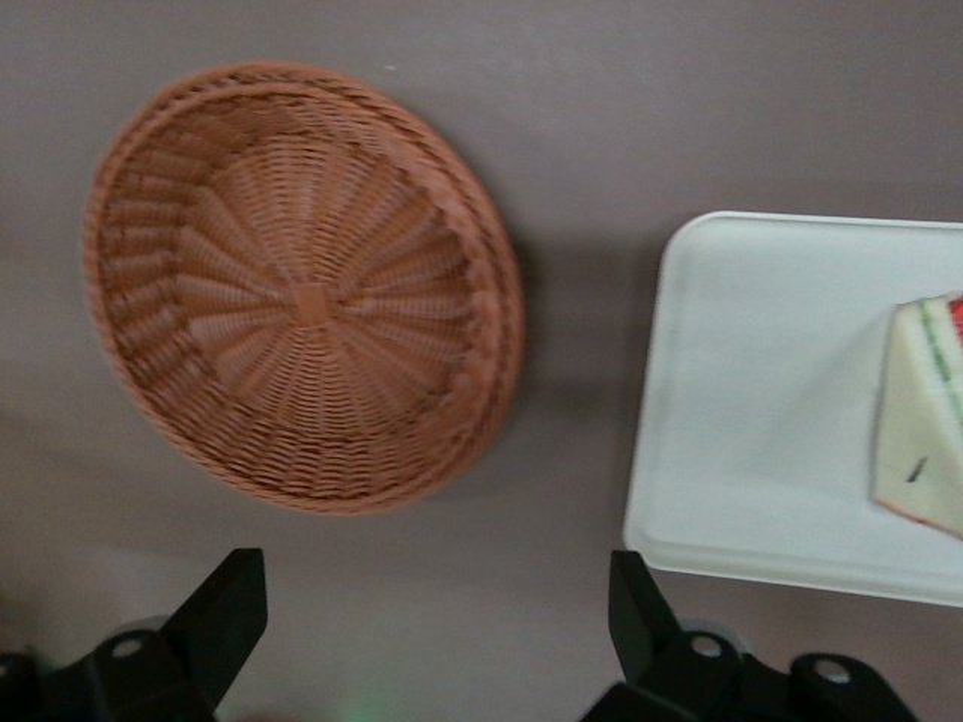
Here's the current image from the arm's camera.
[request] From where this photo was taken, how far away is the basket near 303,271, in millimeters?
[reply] I'd say 403 millimeters.
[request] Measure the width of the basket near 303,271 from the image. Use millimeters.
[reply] Just about 288 millimeters.
